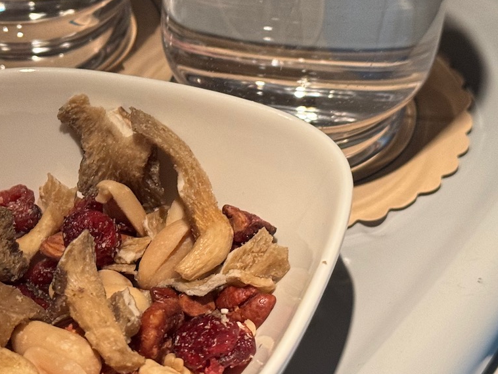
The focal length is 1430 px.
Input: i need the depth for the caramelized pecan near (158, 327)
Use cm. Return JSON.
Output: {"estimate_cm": 27.5}
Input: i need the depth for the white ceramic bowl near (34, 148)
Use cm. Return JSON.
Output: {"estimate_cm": 32.0}
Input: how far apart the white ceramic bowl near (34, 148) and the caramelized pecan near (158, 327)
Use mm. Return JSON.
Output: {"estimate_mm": 63}
